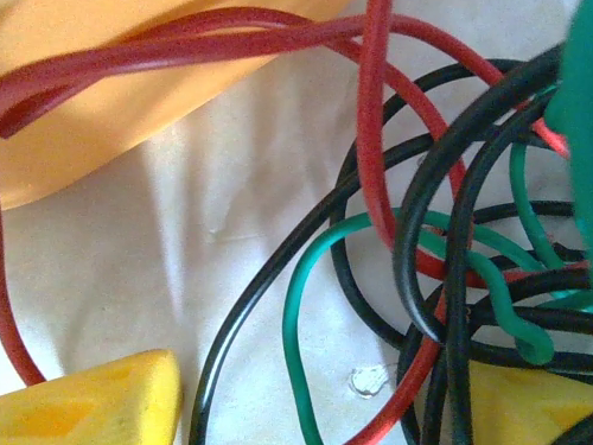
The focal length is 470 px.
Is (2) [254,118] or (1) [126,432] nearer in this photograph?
(1) [126,432]

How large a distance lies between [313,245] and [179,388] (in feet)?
0.13

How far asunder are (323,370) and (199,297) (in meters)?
0.03

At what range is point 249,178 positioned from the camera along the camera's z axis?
10.7cm

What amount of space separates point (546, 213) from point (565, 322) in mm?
37

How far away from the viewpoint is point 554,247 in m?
0.10

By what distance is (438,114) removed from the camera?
0.09 m

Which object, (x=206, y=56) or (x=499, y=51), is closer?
(x=206, y=56)

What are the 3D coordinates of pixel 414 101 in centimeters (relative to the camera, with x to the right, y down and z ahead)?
(2.3, -2.3, 8.9)

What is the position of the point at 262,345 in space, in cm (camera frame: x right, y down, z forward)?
(-0.7, 2.5, 9.8)

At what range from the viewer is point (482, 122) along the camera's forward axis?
0.06 metres

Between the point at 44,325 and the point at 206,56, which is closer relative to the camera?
the point at 206,56

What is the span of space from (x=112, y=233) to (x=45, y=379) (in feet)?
0.11

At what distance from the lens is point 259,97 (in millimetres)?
112

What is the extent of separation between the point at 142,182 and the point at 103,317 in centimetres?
3.1

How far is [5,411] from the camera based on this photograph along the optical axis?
2.77 inches

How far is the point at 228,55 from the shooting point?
67mm

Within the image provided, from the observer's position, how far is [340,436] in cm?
9.3

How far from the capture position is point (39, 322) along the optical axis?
3.97 inches

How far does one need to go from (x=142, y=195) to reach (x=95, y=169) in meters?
0.01

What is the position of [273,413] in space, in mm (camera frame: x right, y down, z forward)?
(-5, 38, 94)
